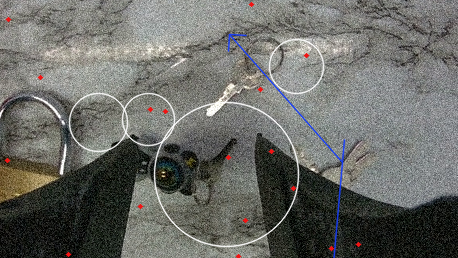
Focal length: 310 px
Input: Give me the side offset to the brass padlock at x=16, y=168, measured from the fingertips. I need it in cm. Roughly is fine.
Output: left: 12 centimeters
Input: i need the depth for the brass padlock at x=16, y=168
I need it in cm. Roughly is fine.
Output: 20 centimeters
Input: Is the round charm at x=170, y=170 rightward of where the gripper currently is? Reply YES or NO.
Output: NO
